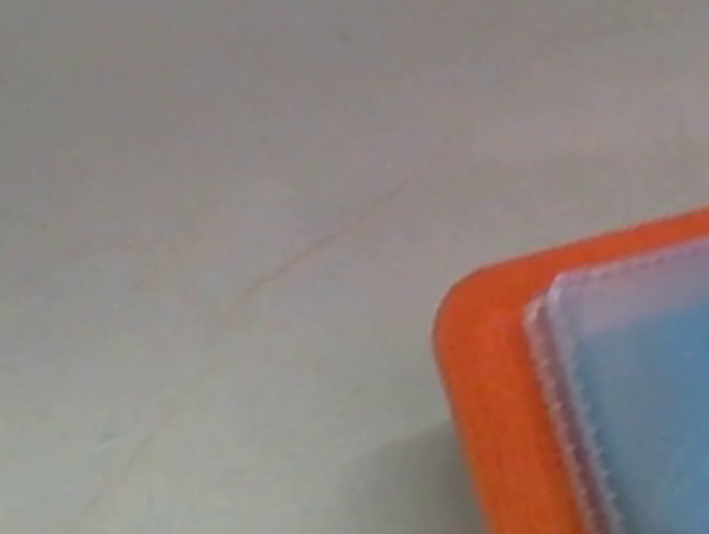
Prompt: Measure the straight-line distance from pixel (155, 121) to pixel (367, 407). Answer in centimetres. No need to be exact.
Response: 4 cm

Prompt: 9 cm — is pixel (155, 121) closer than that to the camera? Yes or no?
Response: No

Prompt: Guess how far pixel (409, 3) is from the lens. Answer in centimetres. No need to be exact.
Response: 13 cm

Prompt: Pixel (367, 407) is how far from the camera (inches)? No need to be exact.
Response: 5 in

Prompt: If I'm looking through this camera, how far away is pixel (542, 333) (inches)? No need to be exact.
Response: 5 in

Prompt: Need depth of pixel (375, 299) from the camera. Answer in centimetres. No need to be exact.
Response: 13 cm

